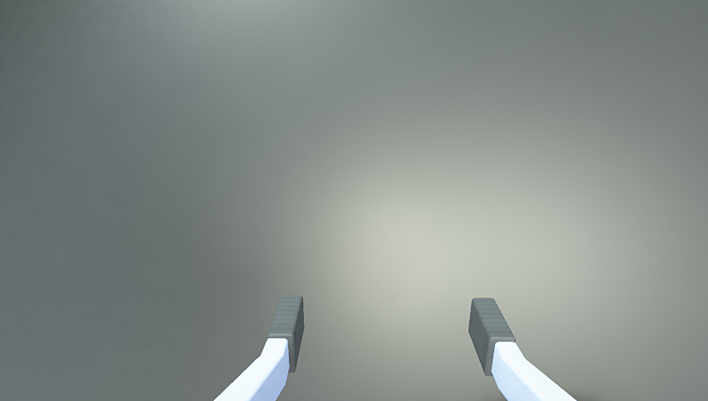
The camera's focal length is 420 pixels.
1. How far does the surface at column 237, row 205 lie from the point of view of this shot in millimetres?
202mm
2. what's the real distance the surface at column 133, row 241 to the surface at column 207, row 207
Use millimetres.
40mm
3. Does the gap between the lens and the surface at column 116, row 167 exceed 110mm? Reply YES or NO.
YES
4. What depth does the camera see the surface at column 207, row 207 at in millimetres?
202mm
5. What's the distance from my viewpoint to the surface at column 17, row 314 in millimetres?
204mm
6. what's the real distance the surface at column 402, row 350 to the surface at column 116, row 167
Use millimetres.
165mm
7. please estimate depth for the surface at column 133, row 241
Use millimetres.
203mm
